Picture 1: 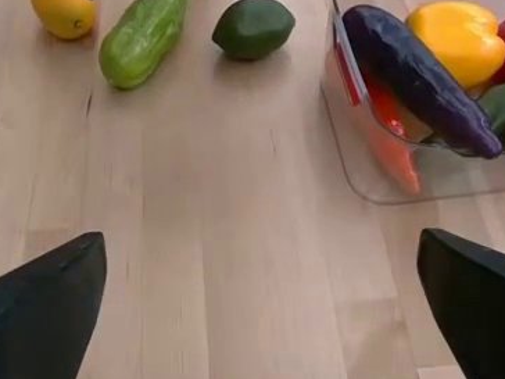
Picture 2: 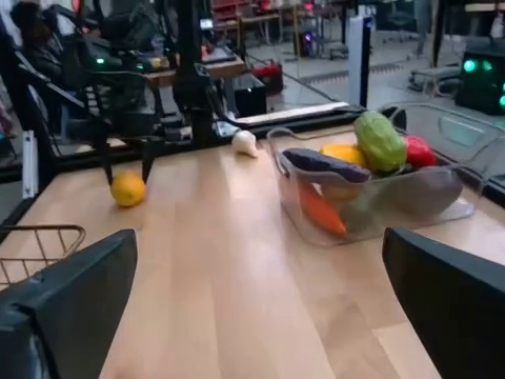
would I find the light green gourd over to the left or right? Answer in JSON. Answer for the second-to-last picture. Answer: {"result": "left"}
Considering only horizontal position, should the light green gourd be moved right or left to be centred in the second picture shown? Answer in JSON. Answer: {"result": "left"}
